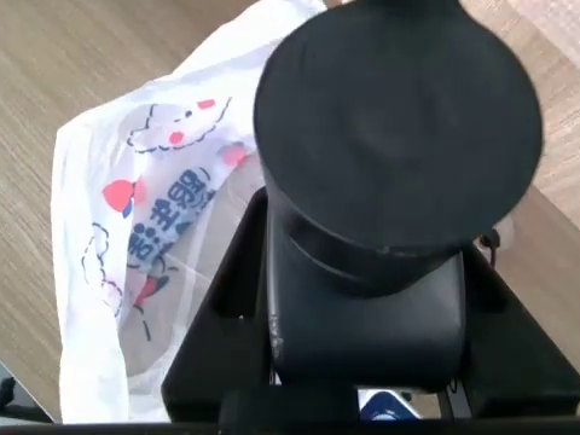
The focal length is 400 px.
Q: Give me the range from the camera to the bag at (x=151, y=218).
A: 35.1 centimeters
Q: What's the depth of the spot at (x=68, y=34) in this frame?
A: 38.8 centimeters
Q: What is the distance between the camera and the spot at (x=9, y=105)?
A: 36.4 centimeters
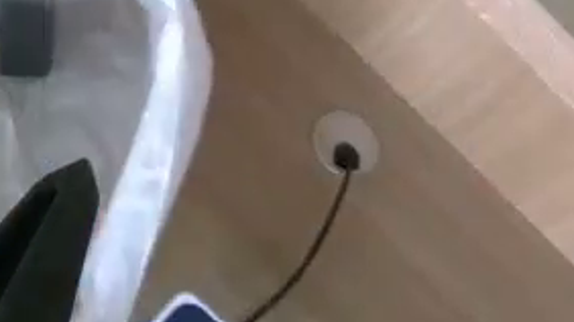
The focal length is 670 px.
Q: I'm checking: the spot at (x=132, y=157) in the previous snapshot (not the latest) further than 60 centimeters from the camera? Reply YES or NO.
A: NO
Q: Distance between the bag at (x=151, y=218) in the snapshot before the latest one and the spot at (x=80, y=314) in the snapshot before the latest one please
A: 11.4 centimeters
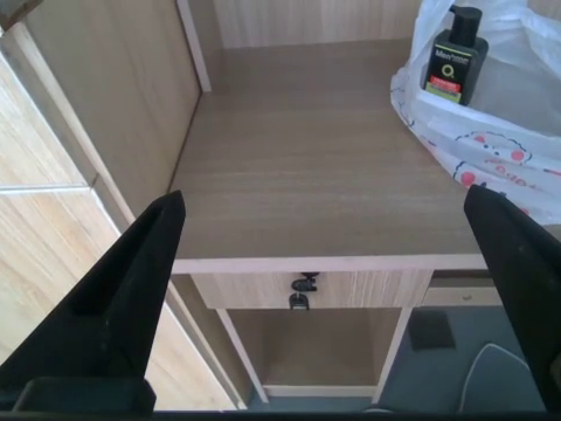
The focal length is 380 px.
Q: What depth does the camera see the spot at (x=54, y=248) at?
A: 41.4 centimeters
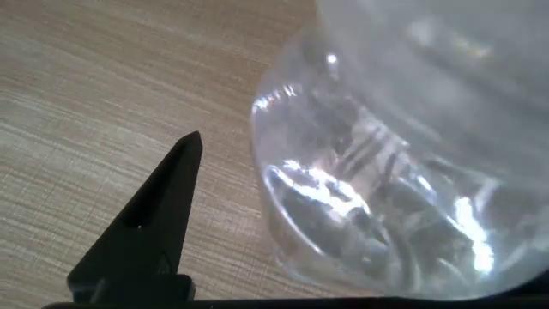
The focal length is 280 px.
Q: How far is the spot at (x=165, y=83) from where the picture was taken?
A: 22.4 centimeters
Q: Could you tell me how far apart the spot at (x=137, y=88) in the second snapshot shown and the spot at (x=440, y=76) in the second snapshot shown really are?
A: 24.1 centimeters
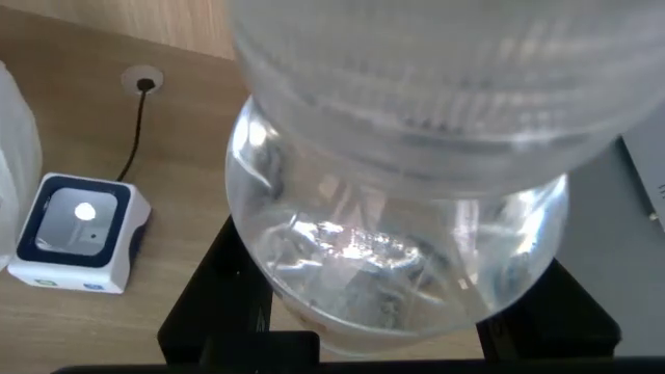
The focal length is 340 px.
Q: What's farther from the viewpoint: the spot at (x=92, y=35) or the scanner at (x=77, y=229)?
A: The spot at (x=92, y=35)
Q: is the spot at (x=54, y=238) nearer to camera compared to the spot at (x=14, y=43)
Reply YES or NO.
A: YES
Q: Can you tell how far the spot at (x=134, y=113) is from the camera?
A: 48.9 centimeters
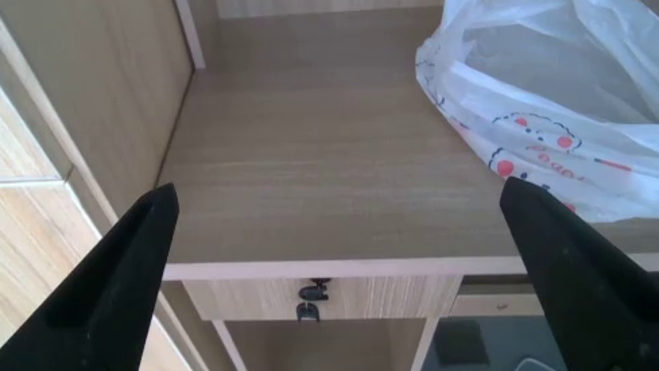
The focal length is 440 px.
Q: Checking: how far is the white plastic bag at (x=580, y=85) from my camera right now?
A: 54.2 centimeters
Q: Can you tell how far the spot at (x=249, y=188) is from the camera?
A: 46.1 centimeters
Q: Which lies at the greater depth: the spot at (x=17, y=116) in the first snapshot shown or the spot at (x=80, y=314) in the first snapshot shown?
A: The spot at (x=17, y=116) in the first snapshot shown
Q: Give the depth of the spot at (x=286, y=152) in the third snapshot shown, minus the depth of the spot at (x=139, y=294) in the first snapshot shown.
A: 17.6 centimeters
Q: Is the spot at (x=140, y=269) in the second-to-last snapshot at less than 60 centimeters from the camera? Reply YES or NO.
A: YES
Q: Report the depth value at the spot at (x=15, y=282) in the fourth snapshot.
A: 16.7 centimeters
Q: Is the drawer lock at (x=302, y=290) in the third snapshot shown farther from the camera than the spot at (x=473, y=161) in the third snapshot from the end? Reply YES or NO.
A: YES
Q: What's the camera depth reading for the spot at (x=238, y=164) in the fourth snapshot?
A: 20.7 centimeters
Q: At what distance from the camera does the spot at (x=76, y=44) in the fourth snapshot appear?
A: 22.8 centimeters
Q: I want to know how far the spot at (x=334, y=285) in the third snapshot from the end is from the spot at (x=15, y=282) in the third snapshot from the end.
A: 19.6 centimeters
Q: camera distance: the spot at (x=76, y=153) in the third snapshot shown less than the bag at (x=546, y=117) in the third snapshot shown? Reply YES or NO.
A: YES
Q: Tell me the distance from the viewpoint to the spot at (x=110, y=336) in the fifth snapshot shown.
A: 36.4 centimeters
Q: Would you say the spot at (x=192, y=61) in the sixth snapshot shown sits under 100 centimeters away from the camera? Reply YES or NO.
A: YES
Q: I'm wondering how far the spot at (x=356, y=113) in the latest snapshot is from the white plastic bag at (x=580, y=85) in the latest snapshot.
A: 26.0 centimeters
